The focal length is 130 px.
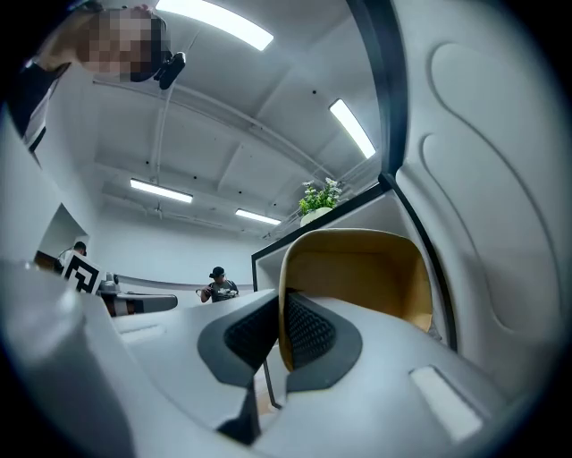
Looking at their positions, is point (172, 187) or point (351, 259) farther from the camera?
point (172, 187)

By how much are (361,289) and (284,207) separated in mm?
3986

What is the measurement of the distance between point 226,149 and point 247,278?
3374 mm

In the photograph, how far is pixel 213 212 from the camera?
11.378ft

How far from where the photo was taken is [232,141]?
211.2 cm

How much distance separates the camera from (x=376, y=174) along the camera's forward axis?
275.8cm

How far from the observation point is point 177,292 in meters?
2.444

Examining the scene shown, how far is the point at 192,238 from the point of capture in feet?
10.424

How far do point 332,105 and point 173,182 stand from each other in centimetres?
308.1

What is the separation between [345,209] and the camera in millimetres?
228

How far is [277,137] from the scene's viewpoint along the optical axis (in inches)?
81.83

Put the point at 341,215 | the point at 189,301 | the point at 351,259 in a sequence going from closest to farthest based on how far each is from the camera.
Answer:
the point at 351,259 → the point at 341,215 → the point at 189,301

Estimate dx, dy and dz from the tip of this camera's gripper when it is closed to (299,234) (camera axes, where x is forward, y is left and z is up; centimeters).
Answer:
(18.4, -3.7, 3.2)

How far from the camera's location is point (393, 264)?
0.145 m

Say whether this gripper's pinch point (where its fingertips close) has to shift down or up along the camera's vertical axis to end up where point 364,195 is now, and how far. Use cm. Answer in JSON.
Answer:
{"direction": "up", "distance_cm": 10.4}

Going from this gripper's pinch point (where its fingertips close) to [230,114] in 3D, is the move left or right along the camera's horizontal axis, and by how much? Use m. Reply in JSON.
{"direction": "left", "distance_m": 0.876}

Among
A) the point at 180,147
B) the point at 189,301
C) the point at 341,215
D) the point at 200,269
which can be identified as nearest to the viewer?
the point at 341,215

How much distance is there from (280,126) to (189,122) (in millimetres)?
1554

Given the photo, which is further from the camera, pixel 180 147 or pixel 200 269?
pixel 200 269

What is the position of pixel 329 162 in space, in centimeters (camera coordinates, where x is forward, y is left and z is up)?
(291.1, -100.8, 147.3)

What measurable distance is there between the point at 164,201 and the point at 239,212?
1.942m

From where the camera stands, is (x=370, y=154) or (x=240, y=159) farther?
(x=240, y=159)

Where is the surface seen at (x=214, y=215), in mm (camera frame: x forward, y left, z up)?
(3497, 1981, 284)

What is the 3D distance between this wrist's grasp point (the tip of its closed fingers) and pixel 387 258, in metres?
0.145

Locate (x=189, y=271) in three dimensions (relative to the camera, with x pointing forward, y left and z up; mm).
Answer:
(2819, 2397, -1140)

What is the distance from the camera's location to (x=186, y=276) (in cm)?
272.8

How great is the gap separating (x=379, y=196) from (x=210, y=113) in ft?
8.291
